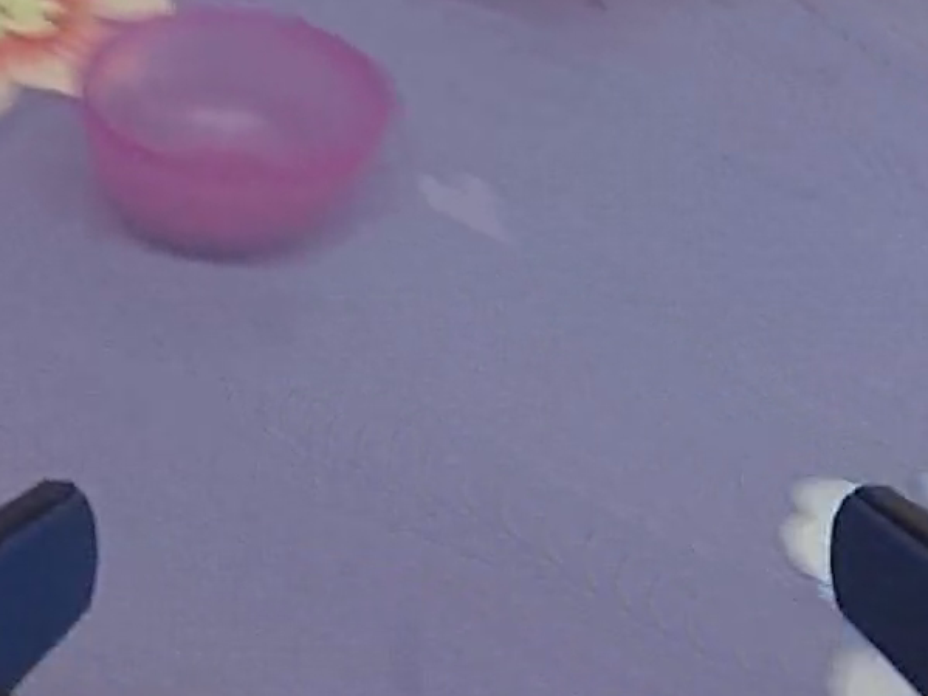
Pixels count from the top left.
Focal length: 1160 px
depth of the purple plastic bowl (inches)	15.7
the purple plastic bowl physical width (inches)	3.6
